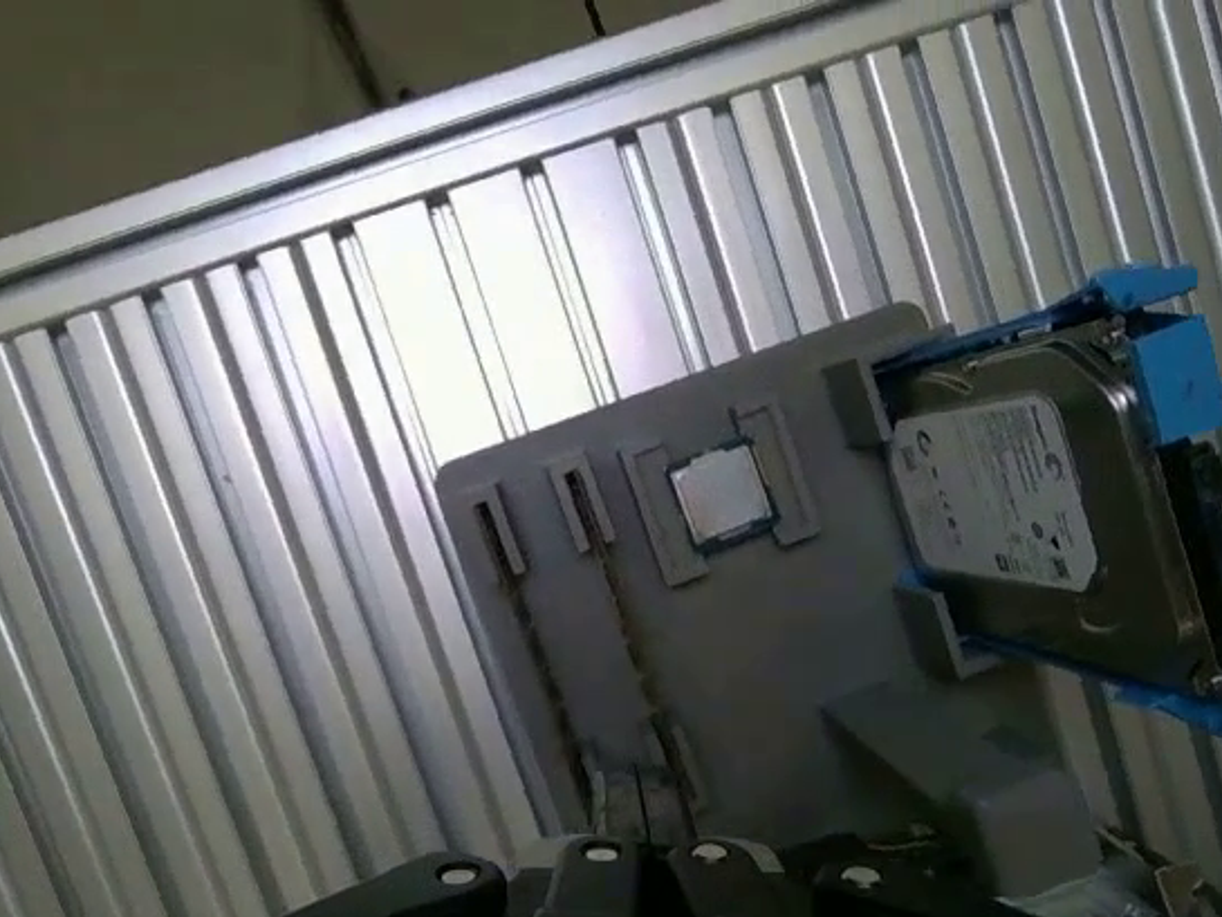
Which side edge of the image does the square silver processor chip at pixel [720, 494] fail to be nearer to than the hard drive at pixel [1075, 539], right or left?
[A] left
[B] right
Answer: [B]
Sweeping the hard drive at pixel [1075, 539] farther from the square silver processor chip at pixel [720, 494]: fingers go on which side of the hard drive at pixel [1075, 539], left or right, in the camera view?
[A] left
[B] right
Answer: [A]
